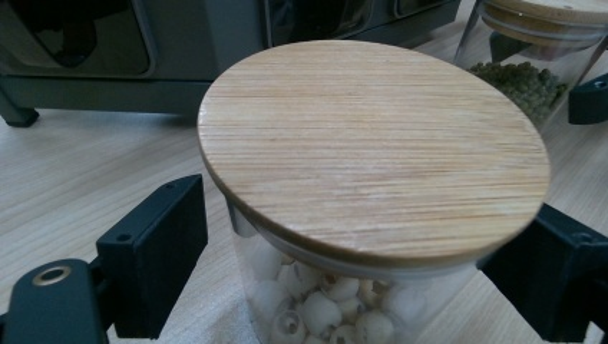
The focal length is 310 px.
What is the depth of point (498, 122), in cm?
8.2
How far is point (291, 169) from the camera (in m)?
0.067
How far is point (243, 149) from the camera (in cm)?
7.0
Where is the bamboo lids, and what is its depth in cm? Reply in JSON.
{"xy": [373, 144], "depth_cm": 7.4}
